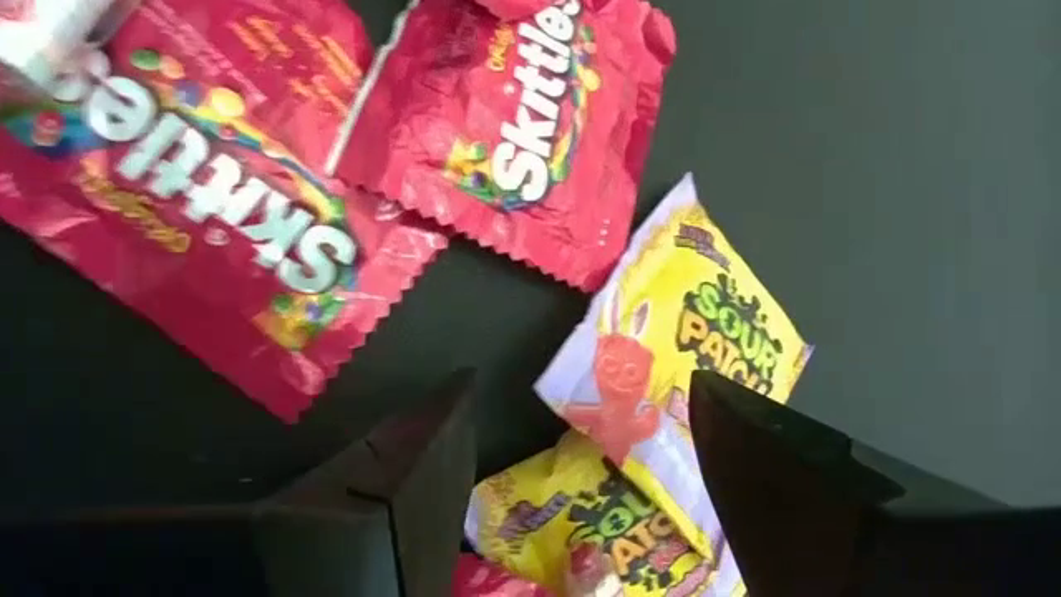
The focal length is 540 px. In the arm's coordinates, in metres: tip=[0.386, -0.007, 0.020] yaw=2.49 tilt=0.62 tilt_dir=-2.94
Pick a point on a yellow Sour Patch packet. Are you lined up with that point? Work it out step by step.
Yellow Sour Patch packet: at (687, 315)
Going straight down, the gripper lands at: (562, 388)
Gap right in the image ≈ 0.040 m
Gap up in the image ≈ 0.018 m
Image right, in the arm's axes = (cos(yaw), sin(yaw)) = (cos(2.49), sin(2.49)) = (-0.795, 0.606)
Image up, in the arm's axes = (-sin(yaw), cos(yaw)) = (-0.606, -0.795)
Move = gap right * image right + gap up * image up = 0.040 * (-0.795, 0.606) + 0.018 * (-0.606, -0.795) = (-0.043, 0.010) m
Target = tip + move = (0.386, -0.007) + (-0.043, 0.010) = (0.343, 0.003) m
Length of the move = sqrt((-0.043)^2 + 0.010^2) = 0.044 m
Lined up (within 0.02 m)? 0.044 >= 0.02, so no
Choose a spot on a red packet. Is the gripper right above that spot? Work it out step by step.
Red packet: at (503, 118)
Going straight down, the gripper lands at: (562, 388)
Gap right in the image ≈ -0.014 m
Gap up in the image ≈ 0.060 m
Image right, in the arm's axes = (cos(yaw), sin(yaw)) = (cos(2.49), sin(2.49)) = (-0.795, 0.606)
Image up, in the arm's axes = (-sin(yaw), cos(yaw)) = (-0.606, -0.795)
Move = gap right * image right + gap up * image up = -0.014 * (-0.795, 0.606) + 0.060 * (-0.606, -0.795) = (-0.025, -0.056) m
Target = tip + move = (0.386, -0.007) + (-0.025, -0.056) = (0.361, -0.063) m
Length of the move = sqrt((-0.025)^2 + (-0.056)^2) = 0.061 m
Lined up (within 0.02 m)? 0.061 >= 0.02, so no
